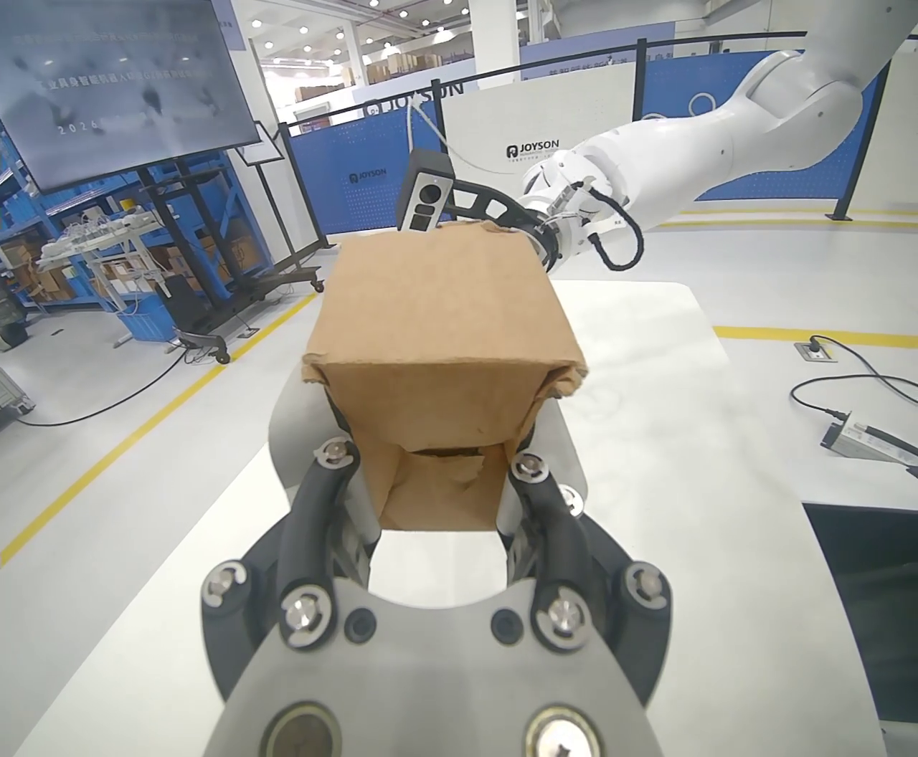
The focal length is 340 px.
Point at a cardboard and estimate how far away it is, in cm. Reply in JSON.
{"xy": [441, 340], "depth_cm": 8.1}
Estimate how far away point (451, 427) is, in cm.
9.8
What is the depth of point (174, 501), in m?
1.216
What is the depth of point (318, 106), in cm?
311.9
